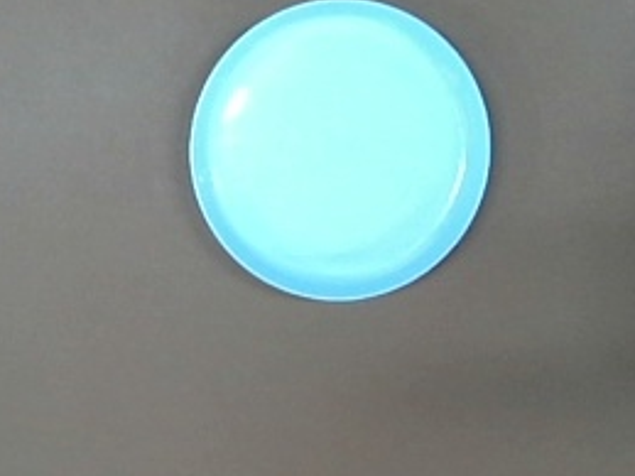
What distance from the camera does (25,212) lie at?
61.8 cm

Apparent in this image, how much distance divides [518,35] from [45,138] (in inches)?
12.11

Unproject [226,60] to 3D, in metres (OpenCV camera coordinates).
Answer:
(-0.057, -0.109, 0.592)

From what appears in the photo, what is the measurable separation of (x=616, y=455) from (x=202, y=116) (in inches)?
13.82

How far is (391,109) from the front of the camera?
0.606m

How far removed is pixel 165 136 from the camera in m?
0.613

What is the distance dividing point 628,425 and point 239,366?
0.261m

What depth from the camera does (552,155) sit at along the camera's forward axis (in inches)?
24.23

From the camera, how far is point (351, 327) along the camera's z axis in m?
0.626

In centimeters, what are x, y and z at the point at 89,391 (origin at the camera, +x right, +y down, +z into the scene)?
(-15.4, 10.4, 63.0)

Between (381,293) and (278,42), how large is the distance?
0.169 metres

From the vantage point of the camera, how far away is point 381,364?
2.063ft

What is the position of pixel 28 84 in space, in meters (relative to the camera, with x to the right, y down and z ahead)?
(-0.187, -0.099, 0.610)

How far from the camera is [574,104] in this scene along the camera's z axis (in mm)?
612

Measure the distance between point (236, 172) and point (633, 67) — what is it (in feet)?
0.841

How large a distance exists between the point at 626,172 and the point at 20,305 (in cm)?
40.3

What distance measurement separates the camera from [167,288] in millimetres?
623

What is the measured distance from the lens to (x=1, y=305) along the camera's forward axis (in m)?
0.624
